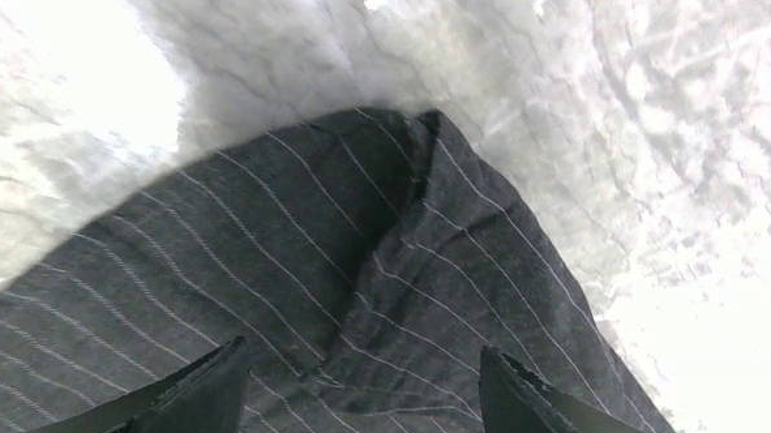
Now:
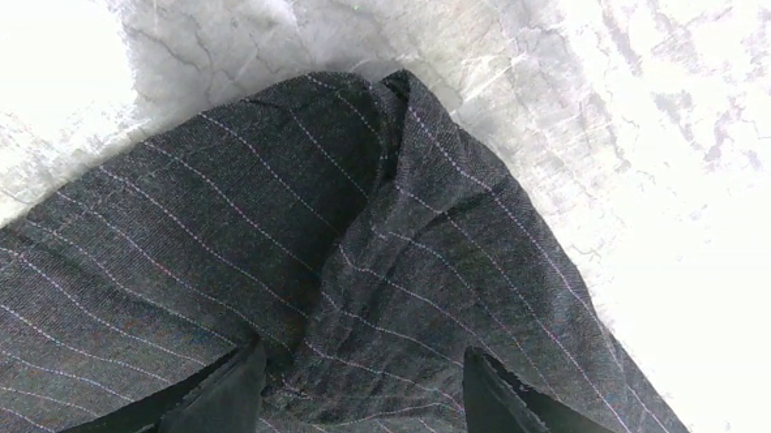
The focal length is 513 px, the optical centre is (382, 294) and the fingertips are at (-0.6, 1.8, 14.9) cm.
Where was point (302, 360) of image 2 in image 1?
[336, 351]
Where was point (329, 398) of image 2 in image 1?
[357, 389]
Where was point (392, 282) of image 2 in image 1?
[416, 288]
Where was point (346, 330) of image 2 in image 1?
[375, 328]
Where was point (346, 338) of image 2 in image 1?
[374, 335]
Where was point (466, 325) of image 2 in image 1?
[480, 332]
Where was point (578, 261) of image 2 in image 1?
[582, 279]
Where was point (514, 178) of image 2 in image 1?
[524, 201]
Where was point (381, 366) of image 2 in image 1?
[403, 364]
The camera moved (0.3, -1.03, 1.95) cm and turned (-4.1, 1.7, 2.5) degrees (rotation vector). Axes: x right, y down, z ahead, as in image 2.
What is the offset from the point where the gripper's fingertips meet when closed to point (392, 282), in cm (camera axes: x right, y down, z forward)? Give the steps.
Match in image 1: (416, 288)
Lens distortion: small
With the camera's turn undone = (416, 288) rotated by (4.1, -1.7, -2.5) degrees = (400, 250)
Disparity in y = 250 - 282 = -32 px
Pixels from centre = 250 - 294 = -44 px
Depth = (focal length * move down - pixels from centre * move ahead) / disparity = (513 * (-1.03) - (-44) * 1.95) / (-32) = (-528.39 - (-85.8)) / (-32) = -442.59 / (-32) = 13.8 cm
Right of the camera = (x - centre x) * depth / focal length = (392 - 382) * 13.8 / 513 = 0.3 cm
Down from the camera = (y - centre y) * depth / focal length = (282 - 294) * 13.8 / 513 = -0.3 cm
Offset = (right, down, depth) - fingertips = (0.3, -0.3, 13.8) - (-0.6, 1.8, 14.9) = (0.9, -2.1, -1.1) cm
Between the fingers? no
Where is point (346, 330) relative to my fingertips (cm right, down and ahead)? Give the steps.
Match in image 1: (375, 328)
Lens distortion: small
With the camera's turn undone = (375, 328) rotated by (4.1, -1.7, -2.5) degrees = (360, 292)
Disparity in y = 292 - 330 = -38 px
Pixels from centre = 292 - 294 = -2 px
Depth = (focal length * move down - pixels from centre * move ahead) / disparity = (513 * (-1.03) - (-2) * 1.95) / (-38) = (-528.39 - (-3.9)) / (-38) = -524.49 / (-38) = 13.8 cm
Right of the camera = (x - centre x) * depth / focal length = (346 - 382) * 13.8 / 513 = -1.0 cm
Down from the camera = (y - centre y) * depth / focal length = (330 - 294) * 13.8 / 513 = 1.0 cm
Offset = (right, down, depth) - fingertips = (-1.0, 1.0, 13.8) - (-0.6, 1.8, 14.9) = (-0.4, -0.8, -1.1) cm
Between the fingers? maybe
